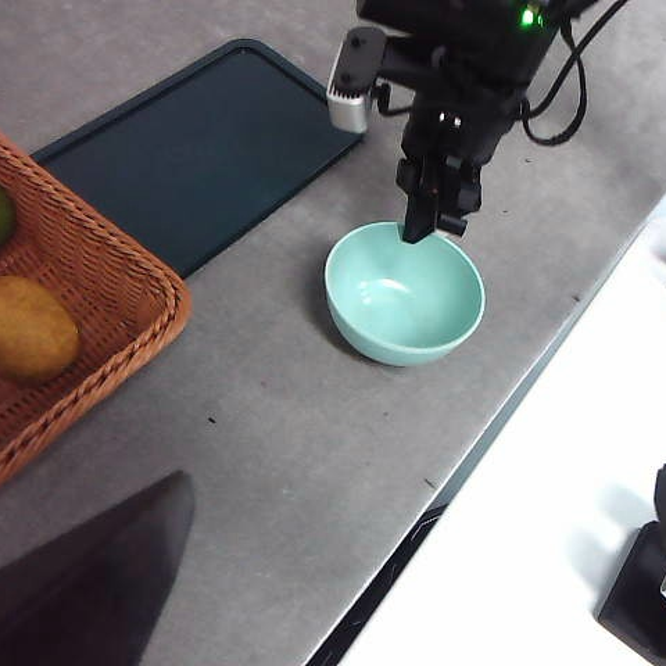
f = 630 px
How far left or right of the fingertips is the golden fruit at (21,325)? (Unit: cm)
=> 24.8 centimetres to the left
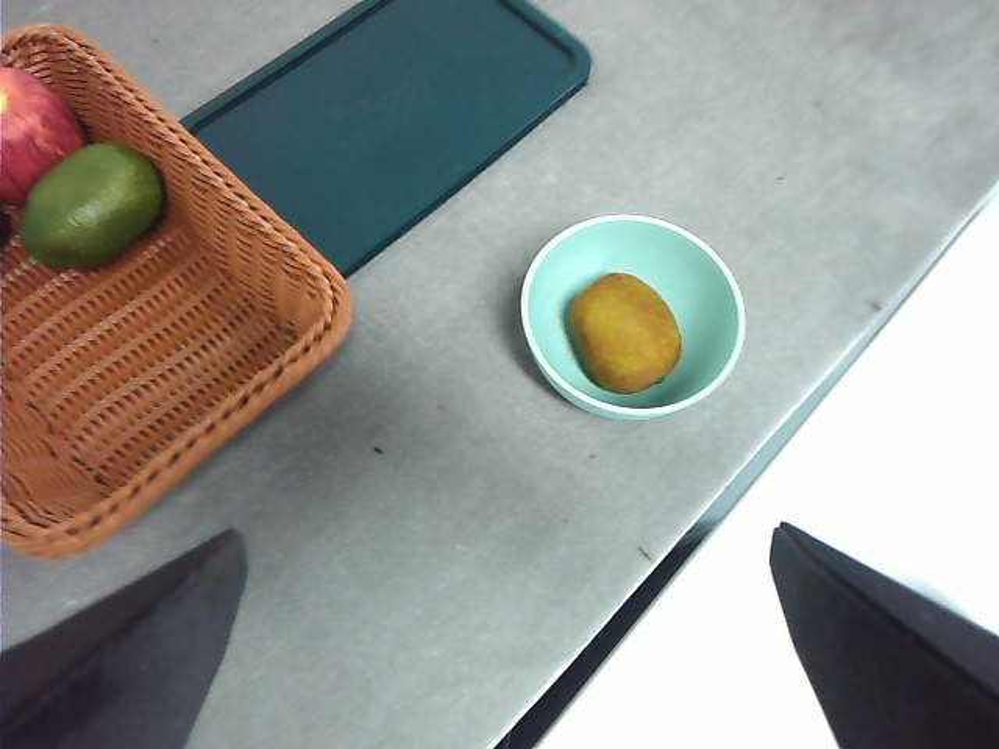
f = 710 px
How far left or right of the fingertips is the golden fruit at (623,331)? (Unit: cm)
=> 6.0 centimetres to the right
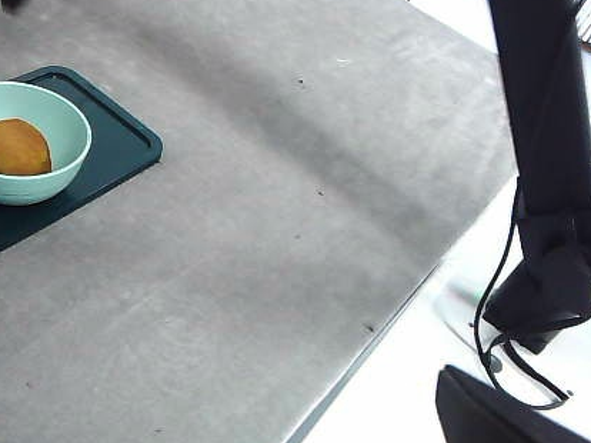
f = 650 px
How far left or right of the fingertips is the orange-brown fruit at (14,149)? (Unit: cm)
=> 14.8 centimetres to the left
